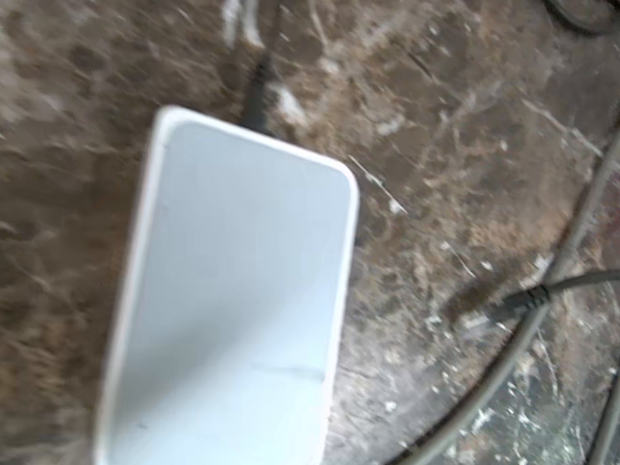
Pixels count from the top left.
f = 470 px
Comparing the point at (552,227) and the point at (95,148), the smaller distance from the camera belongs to the point at (95,148).
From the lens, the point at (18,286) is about 14.1 centimetres away.
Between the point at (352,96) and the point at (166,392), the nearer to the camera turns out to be the point at (166,392).
